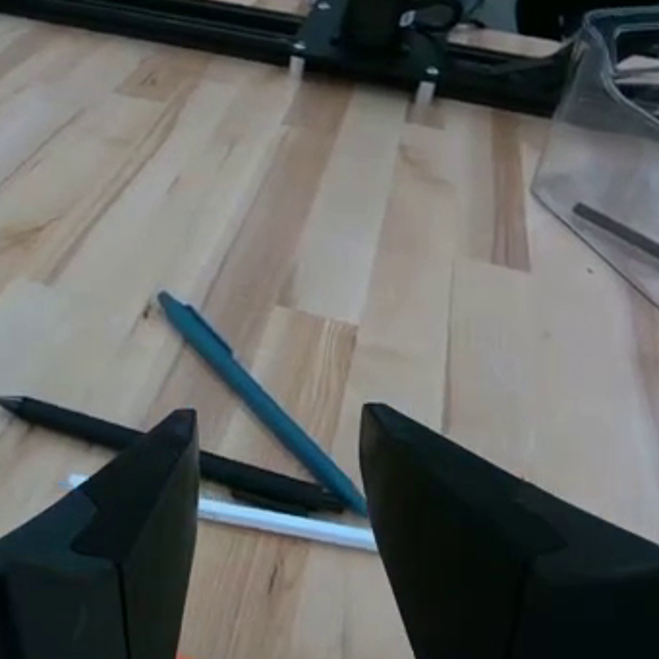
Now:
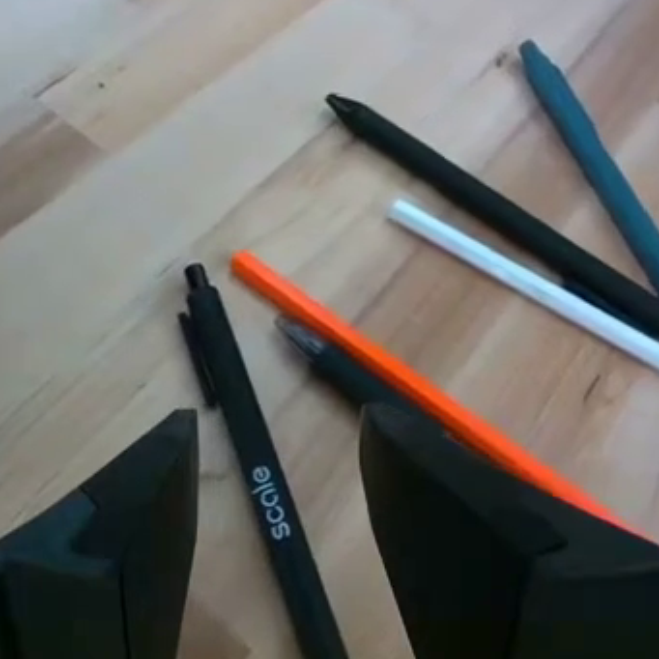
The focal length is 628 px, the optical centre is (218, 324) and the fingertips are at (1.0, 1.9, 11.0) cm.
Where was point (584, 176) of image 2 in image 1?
[231, 388]
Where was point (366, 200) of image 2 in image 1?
[51, 481]
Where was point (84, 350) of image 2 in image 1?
out of view
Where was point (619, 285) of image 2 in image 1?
[271, 480]
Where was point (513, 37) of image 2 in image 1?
[154, 289]
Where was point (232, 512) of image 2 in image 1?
out of view
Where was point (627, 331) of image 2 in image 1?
[285, 518]
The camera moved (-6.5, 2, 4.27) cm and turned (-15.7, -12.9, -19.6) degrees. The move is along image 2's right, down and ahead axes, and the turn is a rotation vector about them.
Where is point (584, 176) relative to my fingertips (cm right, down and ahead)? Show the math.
Match in image 1: (231, 388)
Lens distortion: small
With the camera's turn undone = (231, 388) rotated by (15.7, 12.9, 19.6) degrees = (381, 242)
Shift in x = 381 - 584 = -203 px
Pixels from centre = 381 - 218 = 163 px
Depth = (focal length * move right - pixels from centre * move ahead) / shift = (628 * (-6.5) - 163 * 4.27) / (-203) = (-4082 - 696.01) / (-203) = -4778.01 / (-203) = 23.5 cm
Right of the camera = (x - centre x) * depth / focal length = (584 - 218) * 23.5 / 628 = 13.7 cm
Down from the camera = (y - centre y) * depth / focal length = (176 - 324) * 23.5 / 628 = -5.5 cm
From the fingertips = (right, down, depth) - fingertips = (13.7, -5.5, 23.5) - (1.0, 1.9, 11.0) = (12.7, -7.4, 12.5) cm
Between the fingers? no
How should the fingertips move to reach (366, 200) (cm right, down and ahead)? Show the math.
Match in image 1: (51, 481)
Lens distortion: small
With the camera's turn undone = (51, 481) rotated by (15.7, 12.9, 19.6) degrees = (184, 268)
Shift in x = 184 - 366 = -182 px
Pixels from centre = 184 - 218 = -34 px
Depth = (focal length * move right - pixels from centre * move ahead) / shift = (628 * (-6.5) - (-34) * 4.27) / (-182) = (-4082 - (-145.18)) / (-182) = -3936.82 / (-182) = 21.6 cm
Right of the camera = (x - centre x) * depth / focal length = (366 - 218) * 21.6 / 628 = 5.1 cm
Down from the camera = (y - centre y) * depth / focal length = (200 - 324) * 21.6 / 628 = -4.3 cm
From the fingertips = (right, down, depth) - fingertips = (5.1, -4.3, 21.6) - (1.0, 1.9, 11.0) = (4.1, -6.2, 10.6) cm
Between the fingers? no
